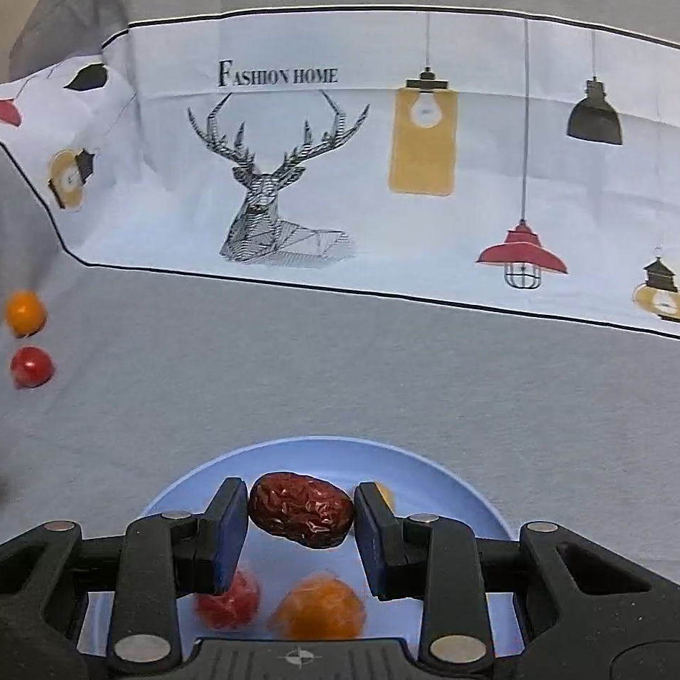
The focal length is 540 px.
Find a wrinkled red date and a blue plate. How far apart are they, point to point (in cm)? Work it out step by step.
Wrinkled red date: at (296, 507), depth ≈ 13.5 cm
Blue plate: at (419, 484), depth ≈ 26.9 cm
Difference in the image plane ≈ 6.7 cm
Depth difference = 26.9 - 13.5 = 13.4 cm
Total distance = √(difference in the image plane² + depth difference²) = √(6.7² + 13.4²) = 15.0 cm
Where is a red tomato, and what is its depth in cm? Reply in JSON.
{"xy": [232, 610], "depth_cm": 21.4}
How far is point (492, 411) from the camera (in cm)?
32.6
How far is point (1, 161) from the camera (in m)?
0.400
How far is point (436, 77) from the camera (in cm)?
45.0
